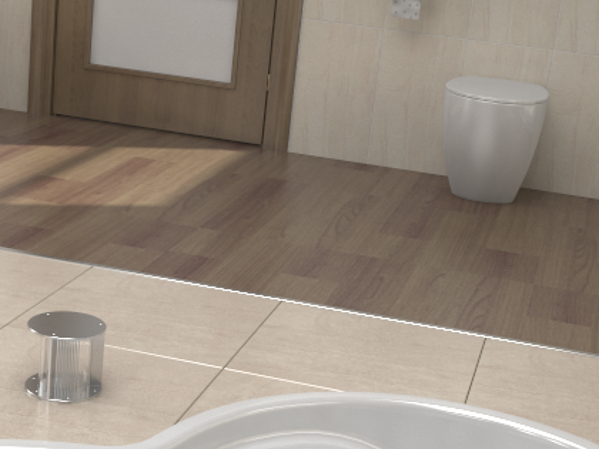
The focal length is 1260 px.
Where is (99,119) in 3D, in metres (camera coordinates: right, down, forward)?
(-0.79, -0.41, 4.96)

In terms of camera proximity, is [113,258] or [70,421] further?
[113,258]

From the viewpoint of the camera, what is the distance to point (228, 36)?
477 centimetres

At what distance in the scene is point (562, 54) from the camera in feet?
14.7

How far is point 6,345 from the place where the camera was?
2620 mm

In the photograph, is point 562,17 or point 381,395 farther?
point 562,17

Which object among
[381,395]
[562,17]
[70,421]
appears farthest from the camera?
[562,17]

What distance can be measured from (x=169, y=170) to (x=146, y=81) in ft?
2.28

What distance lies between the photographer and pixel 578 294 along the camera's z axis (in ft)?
11.2

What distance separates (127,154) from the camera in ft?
14.7

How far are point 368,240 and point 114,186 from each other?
0.86 meters

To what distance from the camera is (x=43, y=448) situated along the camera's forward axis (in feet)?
7.02

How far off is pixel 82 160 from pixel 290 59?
89 centimetres

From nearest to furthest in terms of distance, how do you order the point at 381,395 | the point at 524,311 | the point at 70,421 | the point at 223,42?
the point at 70,421
the point at 381,395
the point at 524,311
the point at 223,42

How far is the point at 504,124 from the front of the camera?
4.08 meters

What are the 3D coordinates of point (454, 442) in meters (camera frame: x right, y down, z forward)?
(0.31, 0.43, 2.52)

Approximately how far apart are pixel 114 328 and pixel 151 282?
35cm

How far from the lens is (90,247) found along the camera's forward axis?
3.35 meters

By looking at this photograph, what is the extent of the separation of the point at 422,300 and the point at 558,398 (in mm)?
619

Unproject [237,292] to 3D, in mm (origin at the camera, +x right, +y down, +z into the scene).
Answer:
(-154, 169, 3117)

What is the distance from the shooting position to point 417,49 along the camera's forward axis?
4586 mm

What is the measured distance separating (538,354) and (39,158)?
2.03m

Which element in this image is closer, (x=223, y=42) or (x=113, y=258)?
(x=113, y=258)
